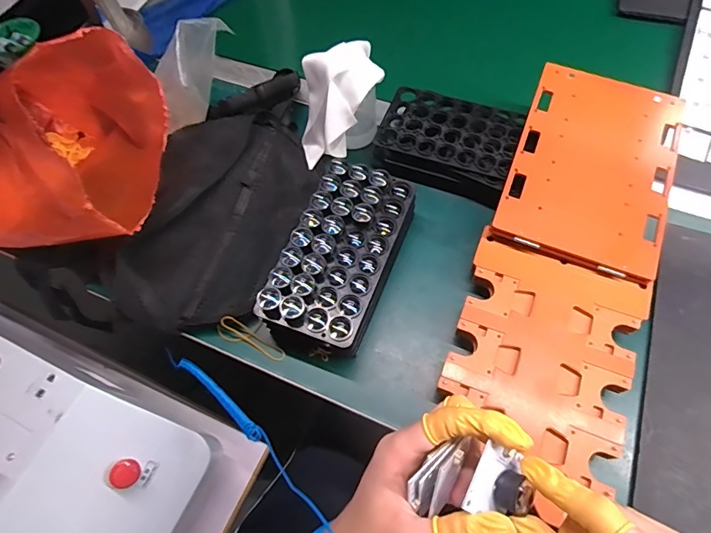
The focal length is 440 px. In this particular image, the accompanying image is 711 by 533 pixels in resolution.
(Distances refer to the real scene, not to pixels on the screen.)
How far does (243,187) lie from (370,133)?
0.17m

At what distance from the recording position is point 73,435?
46.1 cm

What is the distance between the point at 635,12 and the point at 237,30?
2.216ft

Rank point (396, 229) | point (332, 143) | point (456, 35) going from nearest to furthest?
point (396, 229) < point (332, 143) < point (456, 35)

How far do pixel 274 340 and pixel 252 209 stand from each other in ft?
0.53

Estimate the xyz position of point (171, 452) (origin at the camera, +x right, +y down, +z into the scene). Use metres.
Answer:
(-0.212, 0.215, 0.512)

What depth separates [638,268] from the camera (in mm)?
412

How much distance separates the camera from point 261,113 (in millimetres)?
554

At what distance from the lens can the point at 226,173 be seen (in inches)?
20.77

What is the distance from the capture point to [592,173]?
453 millimetres

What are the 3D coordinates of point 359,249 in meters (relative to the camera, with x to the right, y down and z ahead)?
(0.005, -0.017, 0.440)

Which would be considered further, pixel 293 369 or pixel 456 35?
pixel 456 35

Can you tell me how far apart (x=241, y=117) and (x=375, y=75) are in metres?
0.19

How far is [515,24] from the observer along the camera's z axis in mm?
739

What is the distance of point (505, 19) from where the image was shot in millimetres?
747

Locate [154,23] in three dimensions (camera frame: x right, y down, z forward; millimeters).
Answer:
(-320, -388, 704)

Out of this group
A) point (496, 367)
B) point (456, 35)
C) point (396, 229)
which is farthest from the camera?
point (456, 35)

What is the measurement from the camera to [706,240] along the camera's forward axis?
45.9cm

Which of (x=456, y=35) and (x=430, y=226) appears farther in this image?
(x=456, y=35)

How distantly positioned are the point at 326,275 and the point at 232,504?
0.38 meters

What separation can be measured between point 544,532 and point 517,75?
0.74m

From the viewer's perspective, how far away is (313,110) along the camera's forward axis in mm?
522
